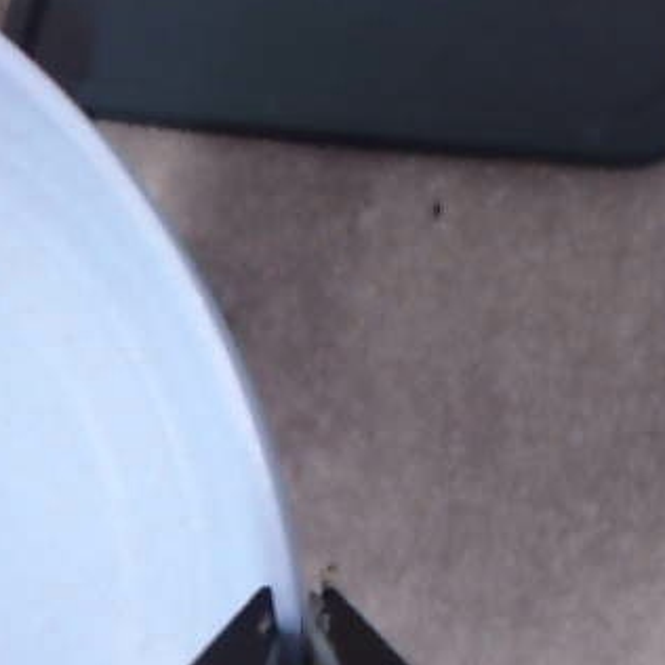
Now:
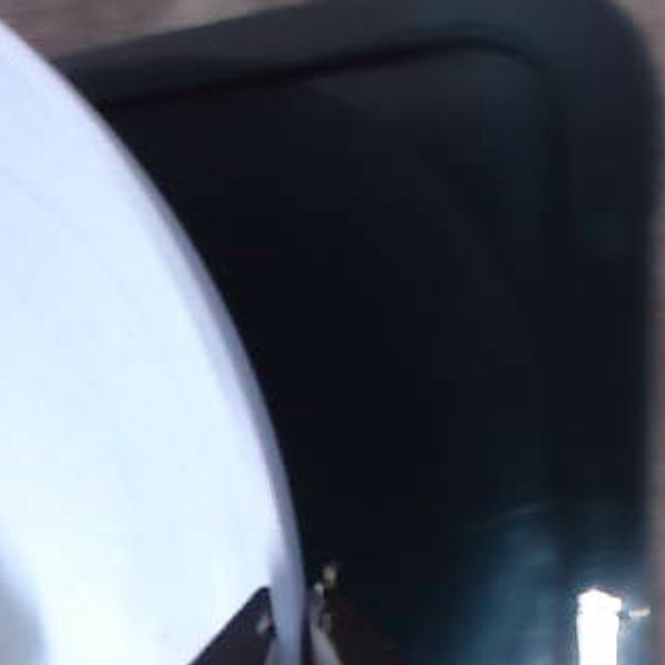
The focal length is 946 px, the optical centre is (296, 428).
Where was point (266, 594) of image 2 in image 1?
on the gripper
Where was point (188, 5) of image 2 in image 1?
out of view
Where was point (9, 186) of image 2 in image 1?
out of view
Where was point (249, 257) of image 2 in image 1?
out of view
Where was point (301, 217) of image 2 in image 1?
out of view
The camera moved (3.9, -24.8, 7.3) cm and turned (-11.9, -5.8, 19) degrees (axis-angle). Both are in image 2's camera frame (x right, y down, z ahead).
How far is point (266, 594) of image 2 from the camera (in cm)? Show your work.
In image 1: it moves with the camera, so can't triangulate
Depth ≈ 12.5 cm
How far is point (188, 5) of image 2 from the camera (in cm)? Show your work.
In image 1: out of view, so can't triangulate
Depth ≈ 16.6 cm
